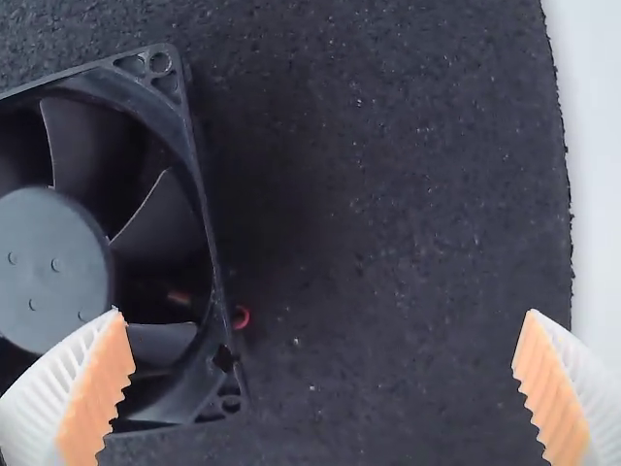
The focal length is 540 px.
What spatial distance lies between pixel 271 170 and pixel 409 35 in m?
0.057

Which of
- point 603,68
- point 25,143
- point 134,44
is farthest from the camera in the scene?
point 603,68

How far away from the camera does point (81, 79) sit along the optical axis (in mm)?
107

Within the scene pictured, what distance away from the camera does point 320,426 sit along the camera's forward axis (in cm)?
17.0

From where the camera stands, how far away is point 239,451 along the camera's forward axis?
0.168m

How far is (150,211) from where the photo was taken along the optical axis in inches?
4.61

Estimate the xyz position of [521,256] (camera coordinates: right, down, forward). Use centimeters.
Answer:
(6.7, 0.4, 16.6)

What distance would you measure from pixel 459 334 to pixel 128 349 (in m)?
0.104

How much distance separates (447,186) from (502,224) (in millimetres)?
23

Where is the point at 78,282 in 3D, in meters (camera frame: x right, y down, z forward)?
(-0.057, 0.009, 0.116)

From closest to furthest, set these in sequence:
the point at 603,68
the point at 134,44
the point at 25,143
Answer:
the point at 25,143 < the point at 134,44 < the point at 603,68

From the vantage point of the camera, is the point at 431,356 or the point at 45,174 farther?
the point at 431,356

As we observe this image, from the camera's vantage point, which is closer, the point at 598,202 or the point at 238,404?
the point at 238,404

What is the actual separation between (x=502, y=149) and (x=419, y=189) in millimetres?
31

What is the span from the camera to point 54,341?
4.62 inches

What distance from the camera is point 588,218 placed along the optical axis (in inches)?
6.64

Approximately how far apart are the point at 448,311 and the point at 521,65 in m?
0.084

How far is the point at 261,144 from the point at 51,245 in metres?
0.064

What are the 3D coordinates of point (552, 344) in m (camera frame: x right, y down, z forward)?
(0.053, 0.023, 0.108)

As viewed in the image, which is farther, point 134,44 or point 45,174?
point 134,44

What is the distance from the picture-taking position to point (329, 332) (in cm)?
16.2

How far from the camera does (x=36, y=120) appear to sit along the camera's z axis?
0.109m

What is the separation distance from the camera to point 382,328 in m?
0.164
